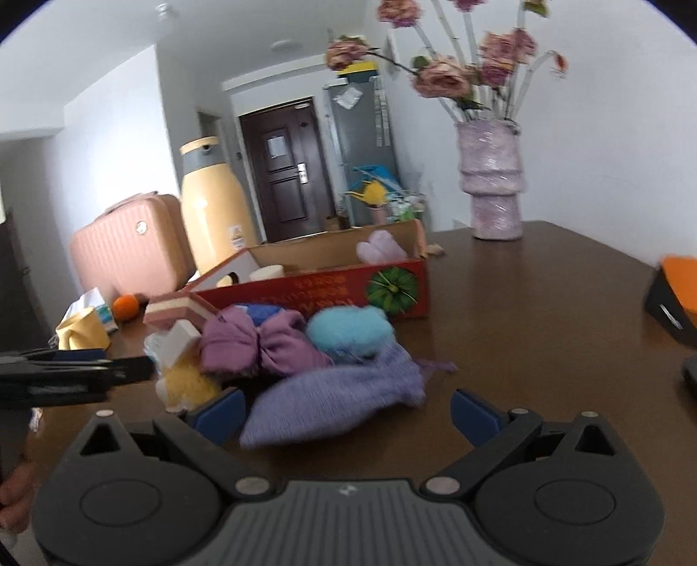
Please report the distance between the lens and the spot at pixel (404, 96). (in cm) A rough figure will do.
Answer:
about 190 centimetres
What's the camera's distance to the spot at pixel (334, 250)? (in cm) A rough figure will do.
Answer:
about 58 centimetres
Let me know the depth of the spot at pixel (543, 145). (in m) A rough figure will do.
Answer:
about 0.61 metres
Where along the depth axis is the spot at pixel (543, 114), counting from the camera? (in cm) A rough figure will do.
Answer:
about 56 centimetres
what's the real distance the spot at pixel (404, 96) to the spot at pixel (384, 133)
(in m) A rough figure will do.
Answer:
about 0.91 metres
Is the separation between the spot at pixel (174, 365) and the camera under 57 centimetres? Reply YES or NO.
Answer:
YES
